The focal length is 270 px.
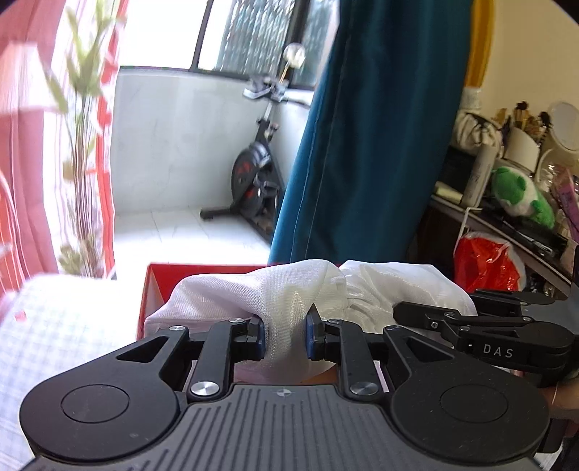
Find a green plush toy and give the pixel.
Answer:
(522,195)

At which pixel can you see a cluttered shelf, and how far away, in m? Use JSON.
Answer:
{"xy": [506, 217], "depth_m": 0.481}

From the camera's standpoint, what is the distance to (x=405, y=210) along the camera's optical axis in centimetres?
49.8

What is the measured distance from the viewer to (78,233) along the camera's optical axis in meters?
0.588

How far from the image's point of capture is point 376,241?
542 mm

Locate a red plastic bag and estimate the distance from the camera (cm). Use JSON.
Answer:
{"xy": [485, 264], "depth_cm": 38.5}

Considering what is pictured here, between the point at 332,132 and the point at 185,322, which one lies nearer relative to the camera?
the point at 185,322

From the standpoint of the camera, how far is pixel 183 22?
1.322 meters

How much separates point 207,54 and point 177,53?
0.231 m

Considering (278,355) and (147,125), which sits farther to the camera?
(147,125)

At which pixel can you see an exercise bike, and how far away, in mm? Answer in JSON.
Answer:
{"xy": [257, 169], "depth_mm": 1555}

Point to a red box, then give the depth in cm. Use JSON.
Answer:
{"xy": [159, 286], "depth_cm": 31.0}

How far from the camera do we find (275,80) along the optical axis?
1560 mm

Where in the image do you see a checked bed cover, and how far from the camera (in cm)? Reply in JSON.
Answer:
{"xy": [58, 326], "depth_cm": 29.3}

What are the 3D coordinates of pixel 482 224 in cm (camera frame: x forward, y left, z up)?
(46.2, -42.1, 4.3)

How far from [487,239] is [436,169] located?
0.173m

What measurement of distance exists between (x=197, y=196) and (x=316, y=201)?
171.0 cm

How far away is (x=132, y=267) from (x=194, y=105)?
117.3cm

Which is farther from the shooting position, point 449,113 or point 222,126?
point 222,126

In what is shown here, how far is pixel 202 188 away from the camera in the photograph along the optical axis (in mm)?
1988

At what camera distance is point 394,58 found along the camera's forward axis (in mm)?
353

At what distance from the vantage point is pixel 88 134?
0.541 metres

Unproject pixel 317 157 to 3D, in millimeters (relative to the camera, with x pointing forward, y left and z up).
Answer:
(434, -56, 145)
